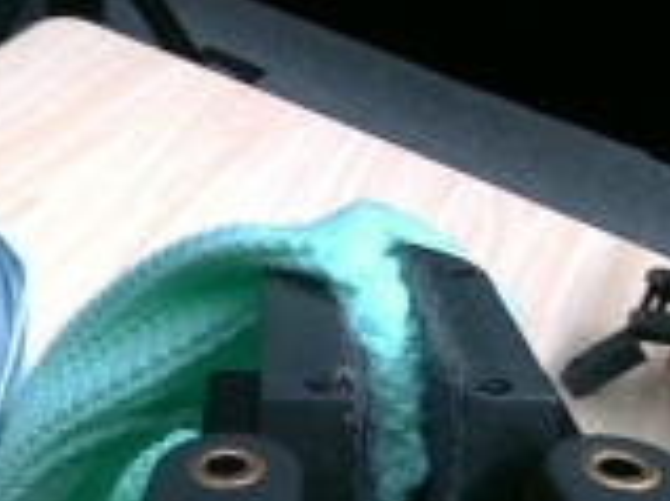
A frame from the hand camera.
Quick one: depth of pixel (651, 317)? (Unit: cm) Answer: I'd say 43.8cm.
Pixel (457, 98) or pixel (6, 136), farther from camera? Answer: It would be pixel (457, 98).
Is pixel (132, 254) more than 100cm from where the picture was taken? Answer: no
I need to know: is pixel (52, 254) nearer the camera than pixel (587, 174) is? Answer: yes
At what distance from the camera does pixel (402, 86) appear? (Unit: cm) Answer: Pixel (402, 86) sits about 180.2cm away.
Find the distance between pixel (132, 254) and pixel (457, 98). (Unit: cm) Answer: It's about 139.2cm.
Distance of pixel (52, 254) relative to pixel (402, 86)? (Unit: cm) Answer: That's roughly 139.7cm.
